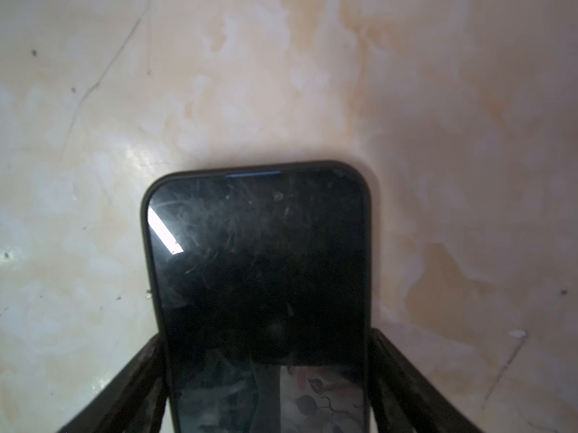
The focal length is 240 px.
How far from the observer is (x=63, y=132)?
8.1 cm

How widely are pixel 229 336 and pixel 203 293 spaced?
0.056 feet

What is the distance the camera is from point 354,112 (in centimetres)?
8.6

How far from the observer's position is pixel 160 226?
7.7 cm

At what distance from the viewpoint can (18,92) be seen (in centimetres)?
7.8

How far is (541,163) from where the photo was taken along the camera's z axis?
9.3 cm

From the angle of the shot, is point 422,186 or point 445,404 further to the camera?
point 422,186

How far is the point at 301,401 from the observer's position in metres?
0.09

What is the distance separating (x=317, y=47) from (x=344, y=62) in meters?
0.01

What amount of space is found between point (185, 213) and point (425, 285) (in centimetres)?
9.2

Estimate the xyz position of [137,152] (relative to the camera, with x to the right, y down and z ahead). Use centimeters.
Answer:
(-5.6, -2.2, 8.4)

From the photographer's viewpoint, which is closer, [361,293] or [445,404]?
[445,404]

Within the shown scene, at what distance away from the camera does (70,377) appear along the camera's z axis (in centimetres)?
10.0

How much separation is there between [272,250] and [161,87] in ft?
0.22

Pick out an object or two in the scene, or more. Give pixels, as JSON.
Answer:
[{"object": "phone case", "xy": [324, 165]}]

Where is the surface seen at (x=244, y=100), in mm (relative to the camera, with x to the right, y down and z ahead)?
(-16, -38, 83)

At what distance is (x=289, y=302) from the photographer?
3.31 inches
